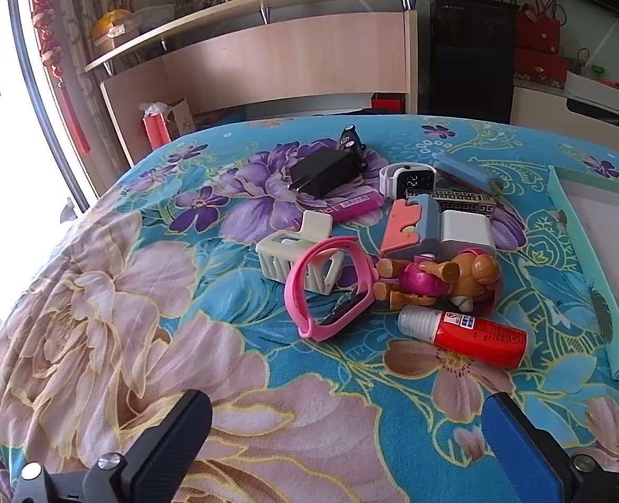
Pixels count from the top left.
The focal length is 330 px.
The distance between the lens and point [357, 248] is 20.0 cm.
Point [376, 303] is farther from the camera than point [202, 488] by 7.4 cm.
The camera is separated from point [139, 467] by 6.1 cm.
Measured point to point, point [307, 453] and point [435, 133] are 39.6 cm apart.
The z-distance from the camera to point [307, 453] is 13.5 cm.
The camera depth at point [273, 169] is 37.0 cm.
